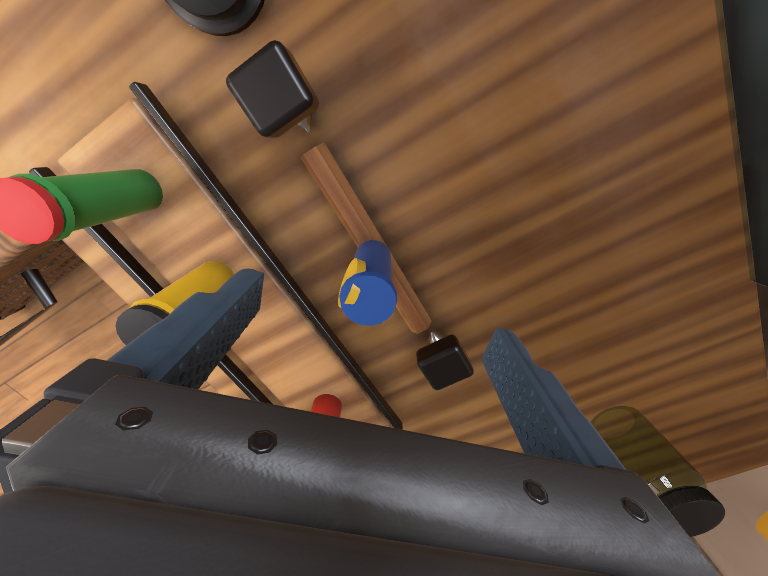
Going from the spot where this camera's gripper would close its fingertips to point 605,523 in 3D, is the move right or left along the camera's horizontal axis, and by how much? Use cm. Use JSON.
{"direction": "right", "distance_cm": 4.2}

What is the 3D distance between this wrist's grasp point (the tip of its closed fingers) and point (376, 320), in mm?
134

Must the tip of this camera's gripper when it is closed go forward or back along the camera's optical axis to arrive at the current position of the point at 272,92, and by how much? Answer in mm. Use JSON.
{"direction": "forward", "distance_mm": 116}

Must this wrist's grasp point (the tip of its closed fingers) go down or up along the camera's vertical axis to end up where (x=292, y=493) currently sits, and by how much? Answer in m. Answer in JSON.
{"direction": "down", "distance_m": 0.016}

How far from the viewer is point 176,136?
316 millimetres

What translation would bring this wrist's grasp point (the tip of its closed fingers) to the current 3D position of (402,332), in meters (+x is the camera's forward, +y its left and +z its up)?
(0.310, -0.029, -0.050)

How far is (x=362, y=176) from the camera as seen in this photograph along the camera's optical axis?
1.230ft

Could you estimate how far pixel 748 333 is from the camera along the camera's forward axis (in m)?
0.46

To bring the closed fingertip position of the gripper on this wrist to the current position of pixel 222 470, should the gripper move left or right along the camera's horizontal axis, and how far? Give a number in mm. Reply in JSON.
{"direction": "left", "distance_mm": 22}

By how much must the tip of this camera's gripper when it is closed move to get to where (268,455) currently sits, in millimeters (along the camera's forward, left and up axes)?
(-100, 17, -13)

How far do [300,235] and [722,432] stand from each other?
763mm

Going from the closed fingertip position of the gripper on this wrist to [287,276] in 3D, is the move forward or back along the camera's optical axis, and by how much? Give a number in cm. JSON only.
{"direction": "forward", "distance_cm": 23.0}

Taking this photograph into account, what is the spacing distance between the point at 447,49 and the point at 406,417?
1.654 feet

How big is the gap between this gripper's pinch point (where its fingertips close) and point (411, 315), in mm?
271

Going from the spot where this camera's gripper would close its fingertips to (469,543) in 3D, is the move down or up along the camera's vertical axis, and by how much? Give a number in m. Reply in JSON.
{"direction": "down", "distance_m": 0.024}

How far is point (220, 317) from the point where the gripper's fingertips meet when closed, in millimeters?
71

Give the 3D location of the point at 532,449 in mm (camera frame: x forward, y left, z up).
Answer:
(108, -50, -55)

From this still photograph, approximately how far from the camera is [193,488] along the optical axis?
4.5cm

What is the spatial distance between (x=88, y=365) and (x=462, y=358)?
1.209 feet

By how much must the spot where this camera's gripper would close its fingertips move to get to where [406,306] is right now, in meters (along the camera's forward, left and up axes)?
(0.262, -0.031, -0.009)
